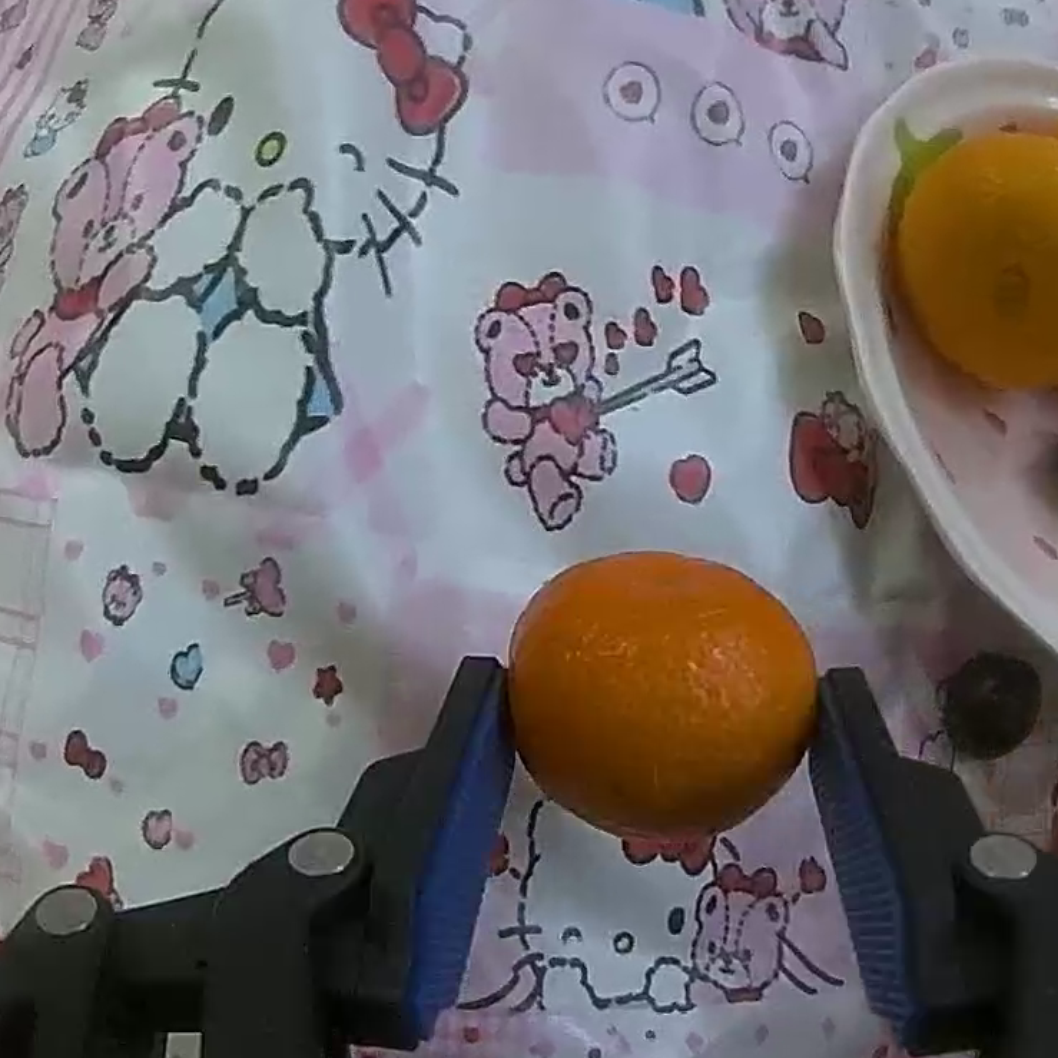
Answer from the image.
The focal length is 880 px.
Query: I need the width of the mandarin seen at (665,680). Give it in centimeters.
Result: About 4.0cm
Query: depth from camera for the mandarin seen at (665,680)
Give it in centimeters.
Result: About 10.5cm
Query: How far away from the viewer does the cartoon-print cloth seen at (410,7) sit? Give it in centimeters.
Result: About 19.0cm
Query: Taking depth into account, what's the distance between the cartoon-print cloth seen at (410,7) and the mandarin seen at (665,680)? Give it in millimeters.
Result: About 174mm
